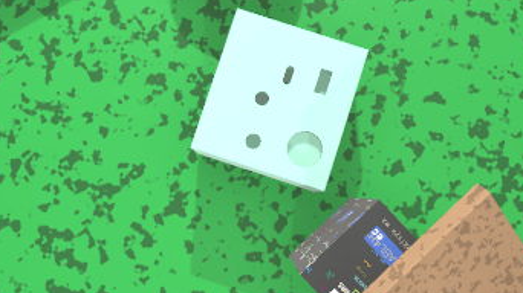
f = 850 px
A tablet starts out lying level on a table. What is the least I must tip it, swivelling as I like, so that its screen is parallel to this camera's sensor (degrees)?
3 deg
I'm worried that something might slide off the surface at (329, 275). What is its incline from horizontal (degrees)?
0 deg
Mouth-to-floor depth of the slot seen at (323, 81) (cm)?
1 centimetre
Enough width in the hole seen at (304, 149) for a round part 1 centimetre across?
yes
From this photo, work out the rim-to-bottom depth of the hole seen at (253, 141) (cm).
1 centimetre
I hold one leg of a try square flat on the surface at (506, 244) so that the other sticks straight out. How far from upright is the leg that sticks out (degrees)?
39 deg
